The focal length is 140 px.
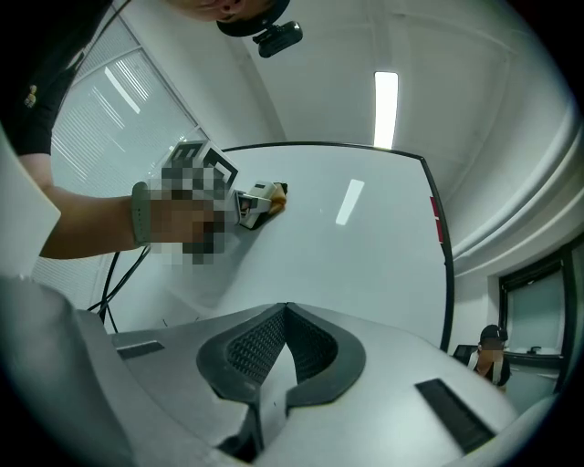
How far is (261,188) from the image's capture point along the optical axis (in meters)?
0.285

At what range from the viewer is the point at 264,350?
74 mm

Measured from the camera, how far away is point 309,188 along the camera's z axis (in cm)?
29.5

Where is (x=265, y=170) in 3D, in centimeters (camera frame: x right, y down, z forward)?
(-7.5, -17.4, 36.2)

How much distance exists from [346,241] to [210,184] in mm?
220

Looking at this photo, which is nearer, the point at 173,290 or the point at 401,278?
the point at 401,278

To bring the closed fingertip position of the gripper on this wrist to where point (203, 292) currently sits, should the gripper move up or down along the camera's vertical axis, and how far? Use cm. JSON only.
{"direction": "down", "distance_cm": 6.8}

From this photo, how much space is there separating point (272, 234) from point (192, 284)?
0.210m

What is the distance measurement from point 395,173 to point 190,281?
0.525 metres

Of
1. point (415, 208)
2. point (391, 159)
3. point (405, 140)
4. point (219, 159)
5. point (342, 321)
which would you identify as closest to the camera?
point (342, 321)

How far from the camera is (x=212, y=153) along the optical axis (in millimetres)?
140

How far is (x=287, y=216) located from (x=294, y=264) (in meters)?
0.098

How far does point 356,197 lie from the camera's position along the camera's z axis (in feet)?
0.837

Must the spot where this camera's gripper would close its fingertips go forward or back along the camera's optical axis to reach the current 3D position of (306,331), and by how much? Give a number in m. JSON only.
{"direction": "back", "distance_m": 0.028}

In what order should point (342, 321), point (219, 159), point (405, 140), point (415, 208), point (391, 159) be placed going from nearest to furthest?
point (342, 321) < point (219, 159) < point (415, 208) < point (391, 159) < point (405, 140)

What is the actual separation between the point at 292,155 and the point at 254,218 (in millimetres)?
226

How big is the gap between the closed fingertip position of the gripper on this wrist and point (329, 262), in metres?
0.126

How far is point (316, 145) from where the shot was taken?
1.201ft

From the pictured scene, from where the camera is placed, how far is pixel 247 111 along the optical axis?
136.5cm

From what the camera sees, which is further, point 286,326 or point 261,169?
point 261,169

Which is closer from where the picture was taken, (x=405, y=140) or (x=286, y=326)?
(x=286, y=326)

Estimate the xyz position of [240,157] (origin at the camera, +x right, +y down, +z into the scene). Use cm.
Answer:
(-17.8, -26.0, 42.7)

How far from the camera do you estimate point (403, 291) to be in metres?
0.160

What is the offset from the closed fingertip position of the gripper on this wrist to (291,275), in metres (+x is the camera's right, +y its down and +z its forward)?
(0.007, 0.018, 0.110)

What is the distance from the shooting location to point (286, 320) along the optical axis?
0.096m

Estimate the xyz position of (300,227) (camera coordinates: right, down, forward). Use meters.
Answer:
(0.017, -0.008, 0.255)

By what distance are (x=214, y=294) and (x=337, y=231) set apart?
0.839ft
